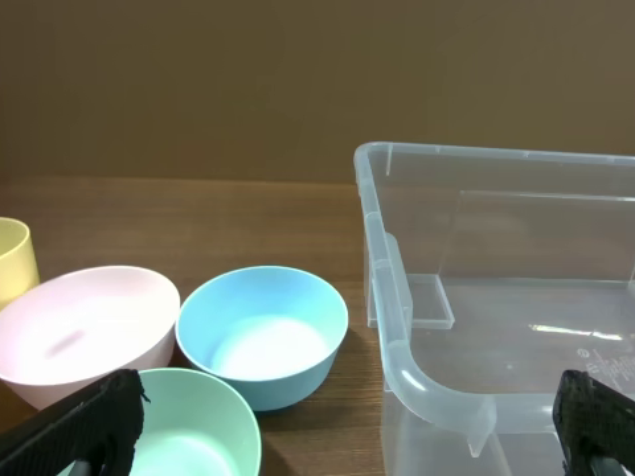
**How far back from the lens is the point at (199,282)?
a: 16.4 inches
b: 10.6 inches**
a

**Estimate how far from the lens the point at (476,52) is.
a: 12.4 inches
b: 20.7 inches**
b

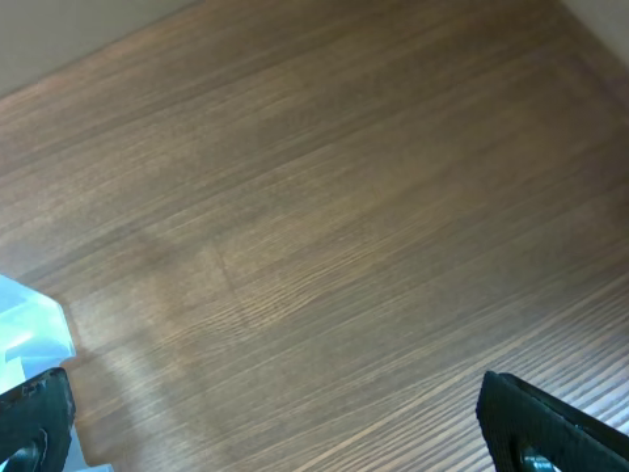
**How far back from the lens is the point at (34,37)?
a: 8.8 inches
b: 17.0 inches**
b

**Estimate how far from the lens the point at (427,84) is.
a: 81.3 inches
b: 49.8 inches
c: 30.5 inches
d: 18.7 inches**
d

